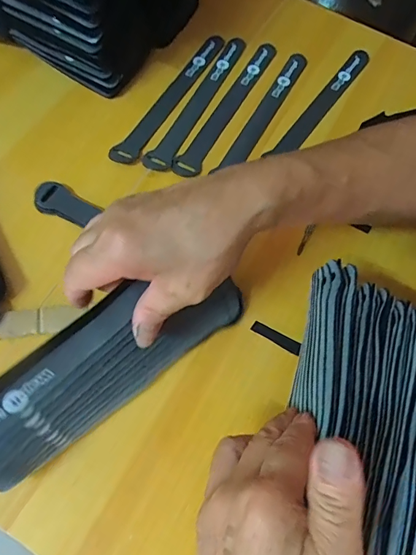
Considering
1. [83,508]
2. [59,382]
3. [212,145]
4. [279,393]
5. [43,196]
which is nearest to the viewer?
[59,382]

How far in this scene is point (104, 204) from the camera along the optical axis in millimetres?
370

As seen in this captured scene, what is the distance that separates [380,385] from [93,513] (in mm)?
205

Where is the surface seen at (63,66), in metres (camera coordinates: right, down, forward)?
(-0.140, -0.205, 0.406)

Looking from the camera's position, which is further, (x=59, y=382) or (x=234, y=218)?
(x=59, y=382)

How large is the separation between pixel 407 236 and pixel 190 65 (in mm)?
277

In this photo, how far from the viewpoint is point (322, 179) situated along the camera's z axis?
23.7cm

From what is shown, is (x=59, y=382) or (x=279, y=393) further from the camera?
(x=279, y=393)

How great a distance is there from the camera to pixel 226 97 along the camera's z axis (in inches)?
16.94

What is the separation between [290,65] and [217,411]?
1.192ft

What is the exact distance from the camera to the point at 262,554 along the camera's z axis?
0.555ft

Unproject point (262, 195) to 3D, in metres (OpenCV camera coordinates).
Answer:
(0.029, -0.044, 0.223)

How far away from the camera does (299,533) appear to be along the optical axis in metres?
0.17

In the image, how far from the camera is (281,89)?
43.6cm

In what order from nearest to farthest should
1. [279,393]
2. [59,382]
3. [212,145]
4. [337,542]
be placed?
[337,542], [59,382], [279,393], [212,145]

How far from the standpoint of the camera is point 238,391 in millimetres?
318

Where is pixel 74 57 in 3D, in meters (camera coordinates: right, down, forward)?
(-0.124, -0.204, 0.387)

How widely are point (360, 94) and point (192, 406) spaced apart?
0.48 m

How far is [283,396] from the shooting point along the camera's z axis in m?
0.32

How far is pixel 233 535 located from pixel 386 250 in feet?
0.89

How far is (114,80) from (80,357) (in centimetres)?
28.7

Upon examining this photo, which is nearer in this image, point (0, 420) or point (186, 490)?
point (0, 420)

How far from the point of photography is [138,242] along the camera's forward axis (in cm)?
21.0
